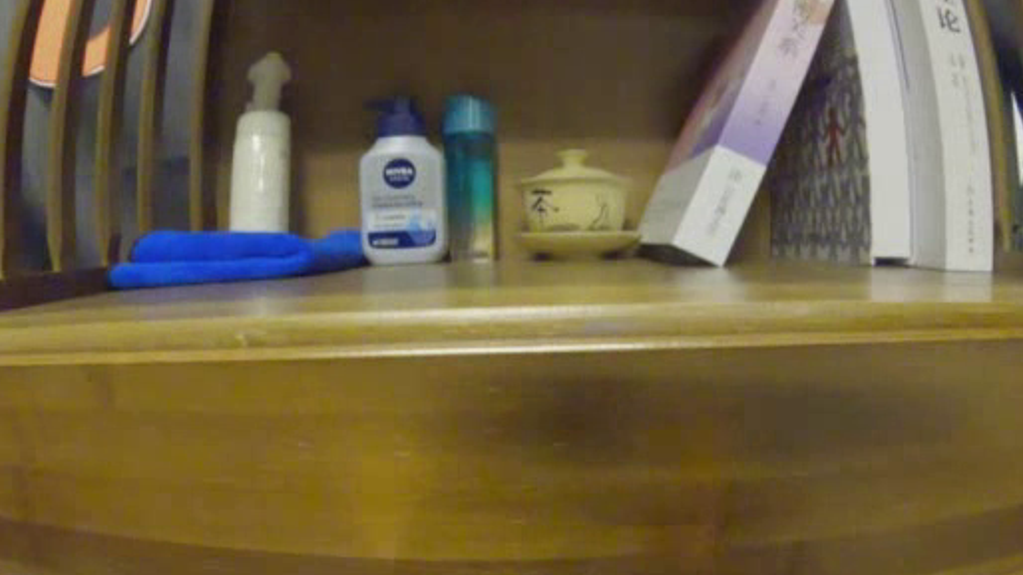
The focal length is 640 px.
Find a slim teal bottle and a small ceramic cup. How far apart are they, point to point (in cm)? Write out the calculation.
Slim teal bottle: pixel (464, 114), depth ≈ 43.1 cm
Small ceramic cup: pixel (570, 197), depth ≈ 39.4 cm
Offset across the image ≈ 11.3 cm
Depth offset = 43.1 - 39.4 = 3.7 cm
Straight-line distance = √(offset across the image² + depth offset²) = √(11.3² + 3.7²) = 11.9 cm
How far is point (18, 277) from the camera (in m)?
0.250
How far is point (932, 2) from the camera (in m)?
0.258
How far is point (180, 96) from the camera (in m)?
0.403
